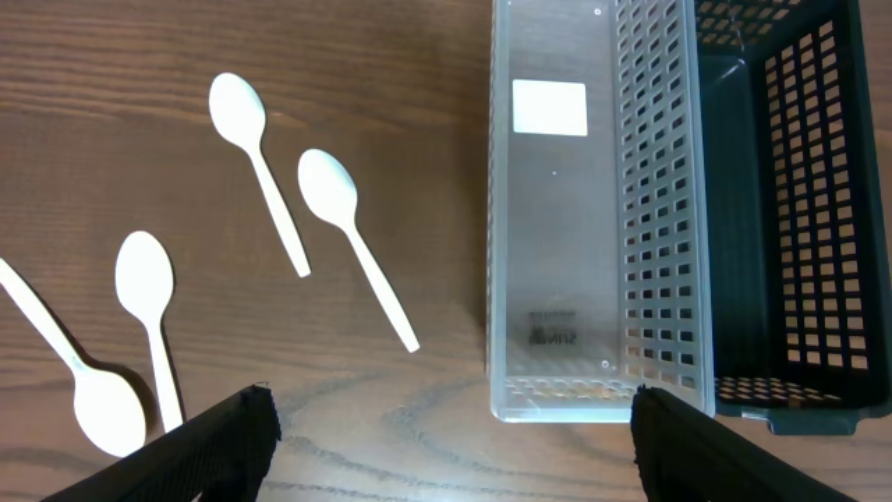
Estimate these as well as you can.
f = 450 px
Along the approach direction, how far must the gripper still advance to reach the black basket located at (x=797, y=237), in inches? 9.3 in
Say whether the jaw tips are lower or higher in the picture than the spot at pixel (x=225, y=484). higher
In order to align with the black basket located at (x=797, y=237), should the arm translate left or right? right
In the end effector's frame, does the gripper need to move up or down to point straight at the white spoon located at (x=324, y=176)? down
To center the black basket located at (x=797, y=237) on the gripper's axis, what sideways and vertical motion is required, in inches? right: 10.3 in, then down: 2.6 in
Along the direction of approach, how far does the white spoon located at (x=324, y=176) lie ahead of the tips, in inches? 10.1 in
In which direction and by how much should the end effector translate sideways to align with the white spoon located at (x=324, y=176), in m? left: 0.094 m
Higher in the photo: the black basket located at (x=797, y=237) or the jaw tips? the black basket located at (x=797, y=237)
